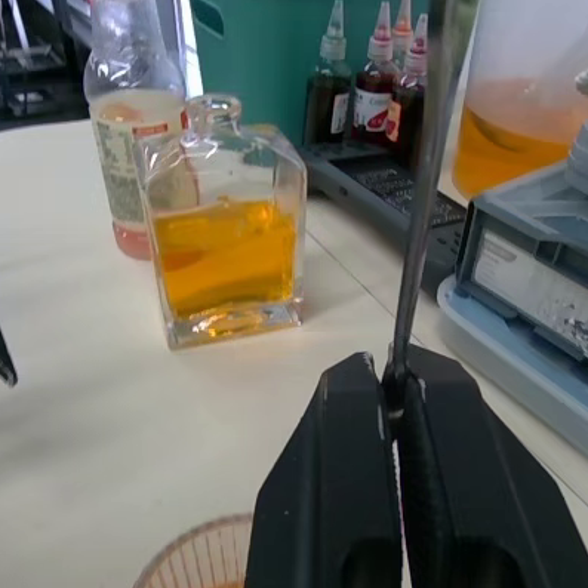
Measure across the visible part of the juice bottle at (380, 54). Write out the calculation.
Real span ≈ 11.4 cm
Edges: (365, 140), (389, 6)
Span in pixels = √((389 − 365)² + (140 − 6)²) = 136 px
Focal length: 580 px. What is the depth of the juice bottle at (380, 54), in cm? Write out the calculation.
Distance from the camera = focal length × real span / span in pixels = 580 × 11.4 / 136 = 48.6 cm
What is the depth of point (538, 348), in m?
0.335
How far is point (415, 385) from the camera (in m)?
0.080
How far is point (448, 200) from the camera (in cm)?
47.2
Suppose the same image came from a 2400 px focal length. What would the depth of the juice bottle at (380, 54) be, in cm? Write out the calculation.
Distance from the camera = focal length × real span / span in pixels = 2400 × 11.4 / 136 = 201.2 cm
